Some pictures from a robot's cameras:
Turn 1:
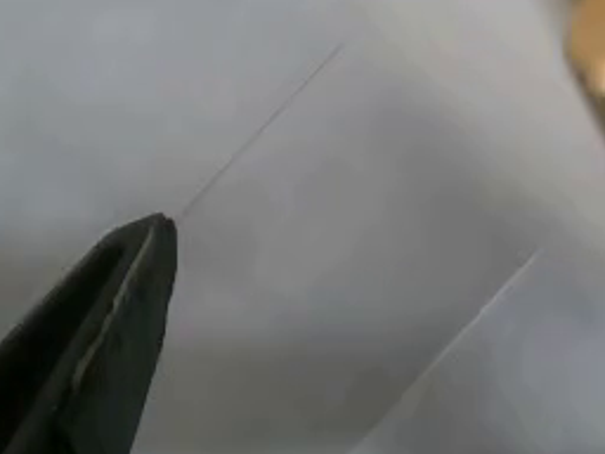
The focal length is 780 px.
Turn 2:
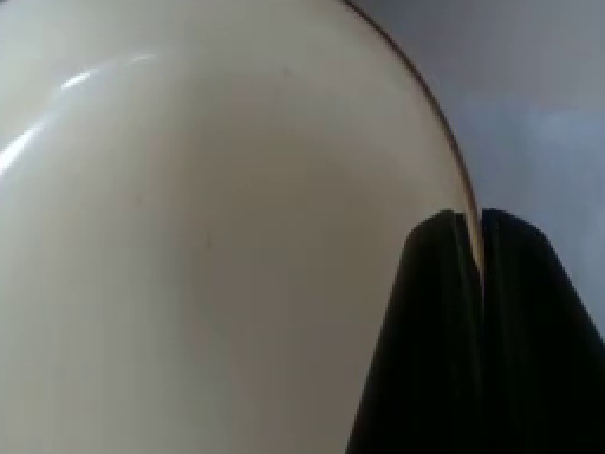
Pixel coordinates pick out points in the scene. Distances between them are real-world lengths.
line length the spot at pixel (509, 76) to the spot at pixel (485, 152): 11.6cm
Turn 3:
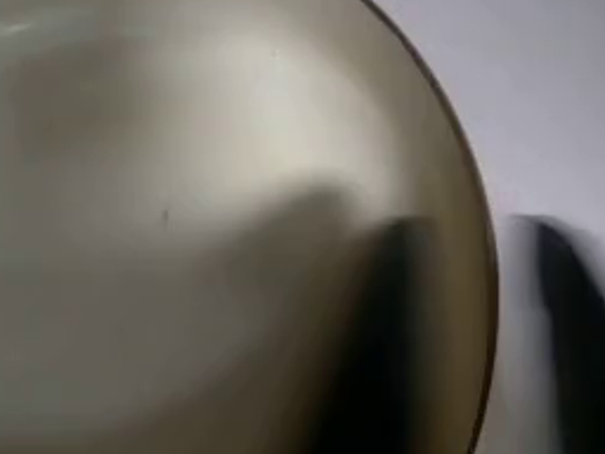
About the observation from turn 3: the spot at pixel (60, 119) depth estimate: 17.8cm
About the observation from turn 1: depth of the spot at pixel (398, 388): 90.0cm
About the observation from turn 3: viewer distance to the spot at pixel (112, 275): 17.0cm
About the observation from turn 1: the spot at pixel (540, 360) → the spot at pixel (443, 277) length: 14.7cm
